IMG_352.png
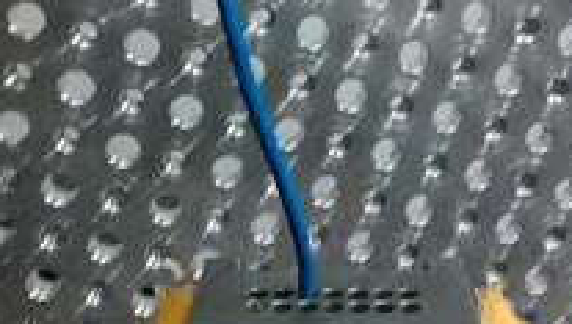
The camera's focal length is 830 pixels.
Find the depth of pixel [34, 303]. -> 23 cm
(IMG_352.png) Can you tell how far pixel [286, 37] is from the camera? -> 22 cm
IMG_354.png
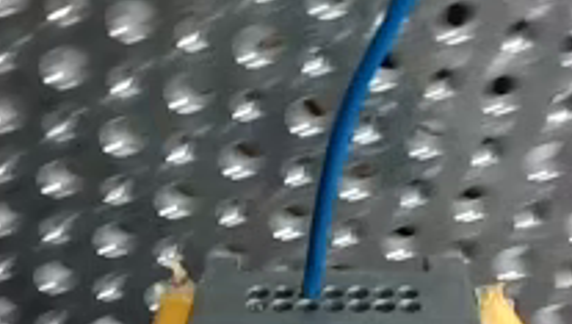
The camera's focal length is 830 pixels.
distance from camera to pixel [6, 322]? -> 22 cm
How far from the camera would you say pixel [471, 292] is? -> 12 cm
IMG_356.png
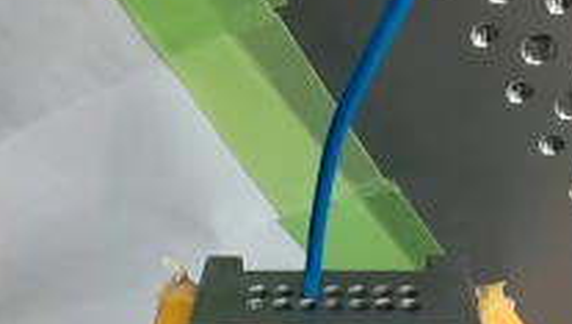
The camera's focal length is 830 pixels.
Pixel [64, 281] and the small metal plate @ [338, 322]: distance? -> 24 cm
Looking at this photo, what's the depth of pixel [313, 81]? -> 23 cm
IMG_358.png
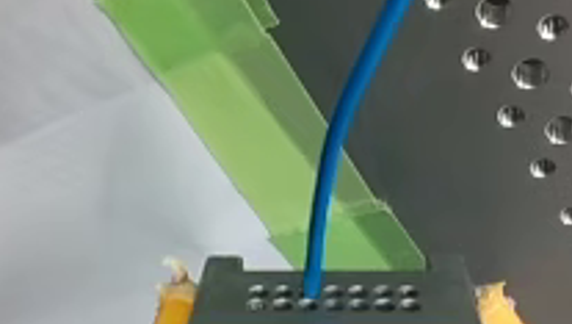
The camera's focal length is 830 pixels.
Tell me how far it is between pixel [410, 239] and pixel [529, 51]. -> 8 cm
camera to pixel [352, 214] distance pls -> 26 cm
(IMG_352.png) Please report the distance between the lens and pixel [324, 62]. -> 22 cm
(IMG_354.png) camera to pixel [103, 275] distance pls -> 21 cm
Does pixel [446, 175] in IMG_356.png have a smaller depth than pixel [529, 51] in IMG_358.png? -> no
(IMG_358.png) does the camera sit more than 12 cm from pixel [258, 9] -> yes
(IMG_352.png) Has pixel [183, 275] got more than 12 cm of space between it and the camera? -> yes
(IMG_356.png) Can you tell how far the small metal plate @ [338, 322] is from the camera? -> 11 cm
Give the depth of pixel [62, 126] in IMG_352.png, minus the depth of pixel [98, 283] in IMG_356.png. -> -11 cm
